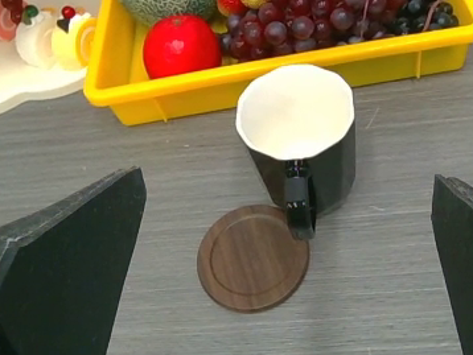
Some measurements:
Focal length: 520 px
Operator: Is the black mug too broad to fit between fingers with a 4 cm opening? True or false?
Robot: true
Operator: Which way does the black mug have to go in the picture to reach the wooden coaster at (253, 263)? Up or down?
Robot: down
